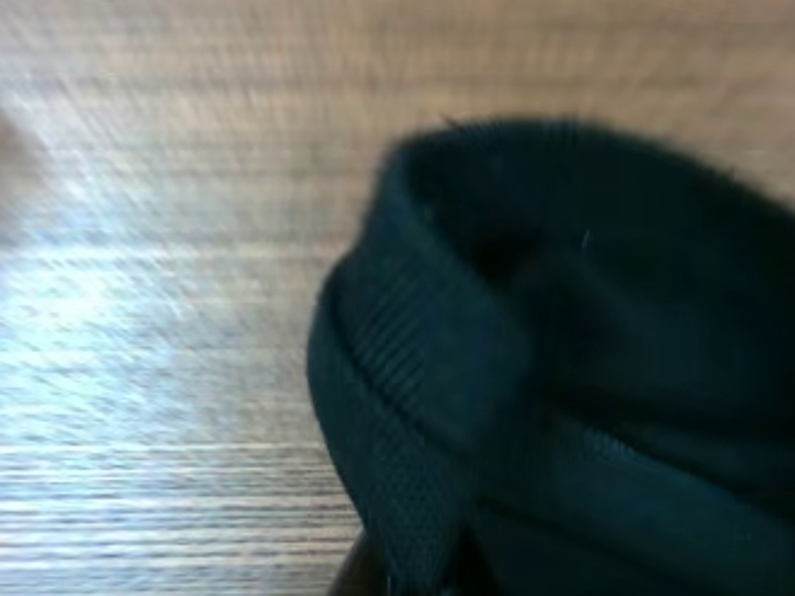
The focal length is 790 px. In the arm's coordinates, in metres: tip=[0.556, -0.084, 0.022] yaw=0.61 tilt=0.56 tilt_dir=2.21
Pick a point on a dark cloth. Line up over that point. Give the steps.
Dark cloth: pixel (696, 447)
Going straight down, the gripper lands at: (424, 507)
Gap right in the picture ≈ 0.043 m
Gap up in the picture ≈ 0.010 m
Picture right, in the arm's axes = (cos(yaw), sin(yaw)) = (cos(0.61), sin(0.61)) = (0.820, 0.573)
Picture up, in the arm's axes = (-sin(yaw), cos(yaw)) = (-0.573, 0.820)
Move = gap right × picture right + gap up × picture up = 0.043 × (0.820, 0.573) + 0.010 × (-0.573, 0.820) = (0.030, 0.033) m
Goal = tip + move = (0.556, -0.084) + (0.030, 0.033) = (0.586, -0.051) m
Length of the move = √(0.030² + 0.033²) = 0.045 m
Lined up already (within 0.02 m)? 0.045 ≥ 0.02, so no
